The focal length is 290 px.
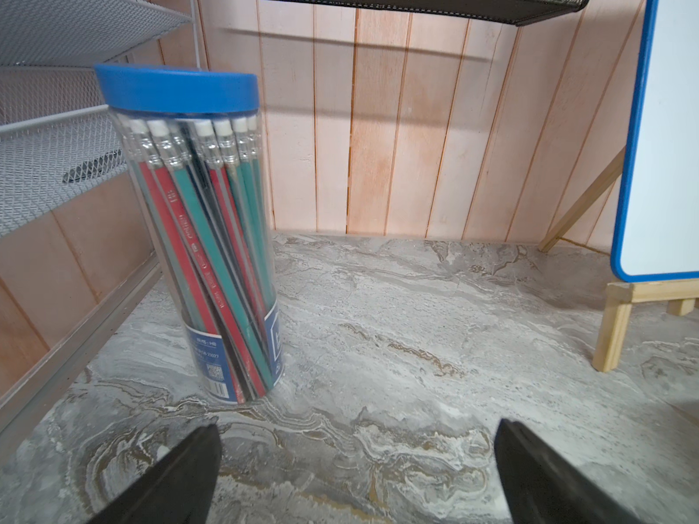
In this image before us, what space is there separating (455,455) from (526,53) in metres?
0.436

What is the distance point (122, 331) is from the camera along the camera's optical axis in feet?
0.903

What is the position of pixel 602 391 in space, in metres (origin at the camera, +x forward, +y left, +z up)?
(0.246, -0.220, -0.105)

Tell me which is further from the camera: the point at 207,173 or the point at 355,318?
the point at 355,318

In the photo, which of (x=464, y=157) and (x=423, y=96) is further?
(x=464, y=157)

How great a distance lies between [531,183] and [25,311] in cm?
61.2

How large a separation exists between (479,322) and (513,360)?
49 millimetres

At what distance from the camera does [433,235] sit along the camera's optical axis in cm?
47.7

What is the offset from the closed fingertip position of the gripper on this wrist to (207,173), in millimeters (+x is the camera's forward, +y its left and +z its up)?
(47, 70, 92)

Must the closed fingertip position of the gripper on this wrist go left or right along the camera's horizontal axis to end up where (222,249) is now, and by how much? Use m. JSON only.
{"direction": "left", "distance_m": 0.072}

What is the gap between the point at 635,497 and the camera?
0.602 feet

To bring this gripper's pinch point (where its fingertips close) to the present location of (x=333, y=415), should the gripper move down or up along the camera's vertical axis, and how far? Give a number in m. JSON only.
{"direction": "down", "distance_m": 0.055}

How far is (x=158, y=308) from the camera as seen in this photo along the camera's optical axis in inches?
11.92

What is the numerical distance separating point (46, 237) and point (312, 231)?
29.8cm

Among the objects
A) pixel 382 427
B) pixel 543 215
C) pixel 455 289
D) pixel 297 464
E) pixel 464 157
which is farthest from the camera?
pixel 543 215

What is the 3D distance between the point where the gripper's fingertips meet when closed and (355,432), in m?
0.131

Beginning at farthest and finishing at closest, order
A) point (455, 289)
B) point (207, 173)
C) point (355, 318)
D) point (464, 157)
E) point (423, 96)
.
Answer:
point (464, 157) > point (423, 96) > point (455, 289) > point (355, 318) > point (207, 173)

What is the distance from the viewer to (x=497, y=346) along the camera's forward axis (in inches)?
11.04

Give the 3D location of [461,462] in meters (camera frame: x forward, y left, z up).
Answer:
(0.196, -0.077, -0.129)

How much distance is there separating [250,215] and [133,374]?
17.7 cm

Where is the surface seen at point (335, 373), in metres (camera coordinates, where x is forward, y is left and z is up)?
(0.248, 0.011, -0.089)

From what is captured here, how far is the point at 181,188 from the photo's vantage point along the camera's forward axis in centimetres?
14.0

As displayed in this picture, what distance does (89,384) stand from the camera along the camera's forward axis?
0.231 meters

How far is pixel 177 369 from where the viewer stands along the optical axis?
24.5 cm

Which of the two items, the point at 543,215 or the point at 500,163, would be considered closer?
the point at 500,163

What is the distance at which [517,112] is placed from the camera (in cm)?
40.0

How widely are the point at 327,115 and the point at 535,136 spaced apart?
0.294 m
